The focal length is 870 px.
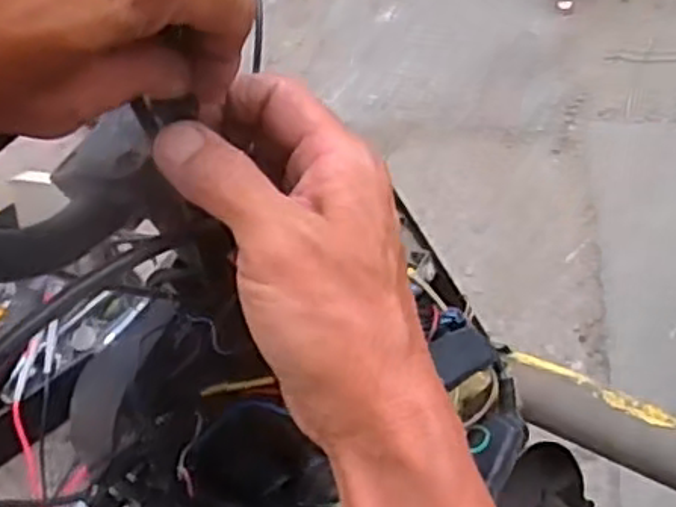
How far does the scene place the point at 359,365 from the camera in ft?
0.93

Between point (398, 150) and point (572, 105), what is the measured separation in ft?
1.01

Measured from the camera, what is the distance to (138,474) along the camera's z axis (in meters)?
0.40

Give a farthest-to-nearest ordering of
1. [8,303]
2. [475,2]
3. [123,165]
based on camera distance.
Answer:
1. [475,2]
2. [8,303]
3. [123,165]

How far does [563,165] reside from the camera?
1.39m

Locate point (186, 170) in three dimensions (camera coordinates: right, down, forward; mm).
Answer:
(-53, -29, 305)

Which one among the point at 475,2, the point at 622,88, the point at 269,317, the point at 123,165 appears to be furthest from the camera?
the point at 475,2

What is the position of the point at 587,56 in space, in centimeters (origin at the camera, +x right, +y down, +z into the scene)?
(43.5, -34.3, 148.9)

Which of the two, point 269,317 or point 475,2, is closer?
point 269,317

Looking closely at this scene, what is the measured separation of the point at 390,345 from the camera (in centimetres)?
28.7

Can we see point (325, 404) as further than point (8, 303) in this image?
No

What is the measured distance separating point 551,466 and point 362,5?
1207 millimetres

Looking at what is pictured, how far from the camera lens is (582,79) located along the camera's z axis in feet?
4.83

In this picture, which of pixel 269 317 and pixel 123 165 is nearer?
pixel 269 317

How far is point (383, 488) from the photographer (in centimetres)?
28.6

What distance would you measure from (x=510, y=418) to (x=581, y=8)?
1.26 meters

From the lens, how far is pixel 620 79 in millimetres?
1456

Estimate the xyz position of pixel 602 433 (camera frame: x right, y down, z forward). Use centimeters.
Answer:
(17.1, 11.6, 56.6)

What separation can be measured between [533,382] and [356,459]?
0.32m

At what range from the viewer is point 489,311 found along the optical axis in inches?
49.49

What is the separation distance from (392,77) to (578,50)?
0.33 m

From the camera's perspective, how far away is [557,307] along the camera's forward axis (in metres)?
1.24

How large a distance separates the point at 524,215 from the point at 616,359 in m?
0.27
